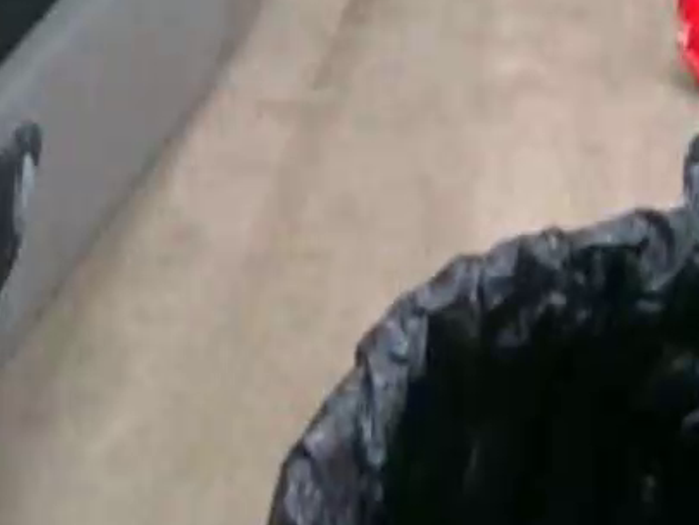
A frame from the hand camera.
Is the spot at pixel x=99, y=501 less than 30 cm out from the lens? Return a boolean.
False
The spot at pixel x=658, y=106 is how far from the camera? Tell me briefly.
That's 87.6 cm.
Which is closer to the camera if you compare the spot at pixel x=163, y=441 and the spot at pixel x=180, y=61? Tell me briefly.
Pretty sure it's the spot at pixel x=163, y=441.
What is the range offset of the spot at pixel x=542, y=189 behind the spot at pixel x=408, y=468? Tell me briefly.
The spot at pixel x=542, y=189 sits 52.6 cm further back.
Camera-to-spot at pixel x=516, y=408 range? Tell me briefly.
That's 29.6 cm.
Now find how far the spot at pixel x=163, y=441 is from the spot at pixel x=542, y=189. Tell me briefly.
That's roughly 39.2 cm.
